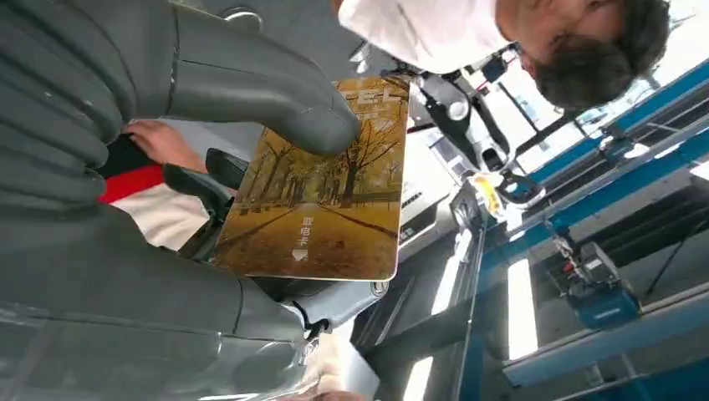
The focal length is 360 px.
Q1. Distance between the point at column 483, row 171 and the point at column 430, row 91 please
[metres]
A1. Approx. 0.47 m.

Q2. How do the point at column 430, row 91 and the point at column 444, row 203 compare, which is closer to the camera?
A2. The point at column 430, row 91.

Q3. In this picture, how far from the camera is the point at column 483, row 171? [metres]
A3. Approx. 1.76 m.

